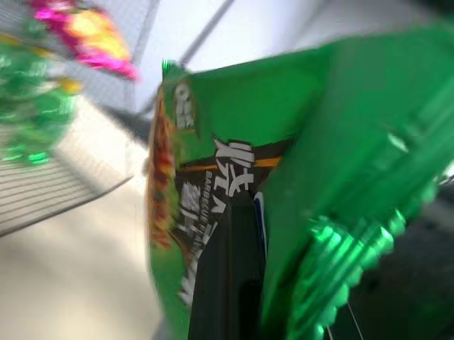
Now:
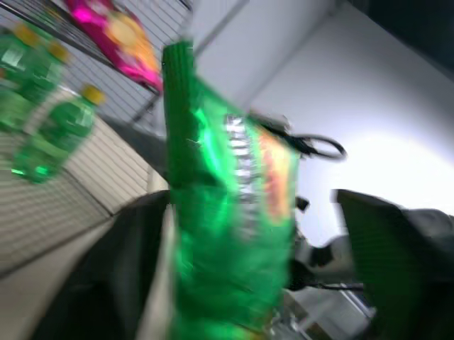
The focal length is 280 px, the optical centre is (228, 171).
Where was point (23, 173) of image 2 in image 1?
[18, 157]
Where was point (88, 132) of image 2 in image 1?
[68, 118]
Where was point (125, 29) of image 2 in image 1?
[89, 23]
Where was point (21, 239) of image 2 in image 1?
[15, 209]
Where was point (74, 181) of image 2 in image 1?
[69, 164]
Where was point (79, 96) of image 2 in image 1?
[56, 87]
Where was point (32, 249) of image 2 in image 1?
[25, 218]
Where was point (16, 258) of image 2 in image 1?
[10, 224]
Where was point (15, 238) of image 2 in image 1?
[10, 209]
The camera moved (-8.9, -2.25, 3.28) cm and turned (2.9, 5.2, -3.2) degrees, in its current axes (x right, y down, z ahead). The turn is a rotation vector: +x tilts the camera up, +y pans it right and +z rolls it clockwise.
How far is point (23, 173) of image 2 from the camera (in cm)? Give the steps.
Match in image 1: (18, 157)
Lens distortion: small
With the camera's turn undone = (18, 157) rotated by (-2.9, -5.2, 3.2) degrees = (-23, 157)
Disparity in x = -23 - 23 = -46 px
Pixels from centre = -23 - 228 = -251 px
Depth = (focal length × move right - pixels from centre × move ahead) / disparity = (280 × (-8.9) - (-251) × 3.28) / (-46) = (-2492 - (-823.28)) / (-46) = -1668.72 / (-46) = 36.3 cm
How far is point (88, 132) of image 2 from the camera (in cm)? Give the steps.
Match in image 1: (68, 118)
Lens distortion: small
With the camera's turn undone = (68, 118) rotated by (-2.9, -5.2, 3.2) degrees = (37, 120)
Disparity in x = 37 - 88 = -51 px
Pixels from centre = 37 - 228 = -191 px
Depth = (focal length × move right - pixels from centre × move ahead) / disparity = (280 × (-8.9) - (-191) × 3.28) / (-51) = (-2492 - (-626.48)) / (-51) = -1865.52 / (-51) = 36.6 cm
